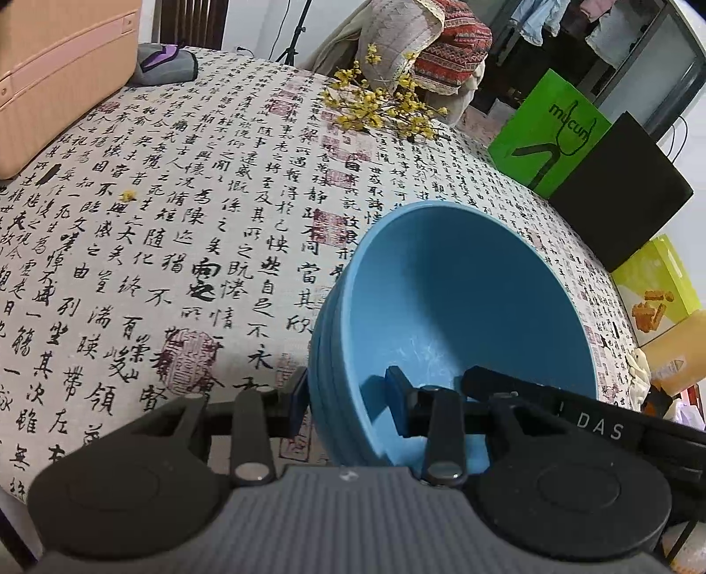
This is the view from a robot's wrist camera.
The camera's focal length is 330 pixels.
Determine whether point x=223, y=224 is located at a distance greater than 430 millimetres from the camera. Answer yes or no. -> no
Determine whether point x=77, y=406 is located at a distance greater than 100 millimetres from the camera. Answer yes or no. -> yes
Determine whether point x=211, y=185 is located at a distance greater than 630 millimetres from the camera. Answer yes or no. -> no
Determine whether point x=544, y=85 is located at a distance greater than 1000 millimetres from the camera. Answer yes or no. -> no
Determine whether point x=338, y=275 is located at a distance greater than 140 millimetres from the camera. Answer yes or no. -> yes
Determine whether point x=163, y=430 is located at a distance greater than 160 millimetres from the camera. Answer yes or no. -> no
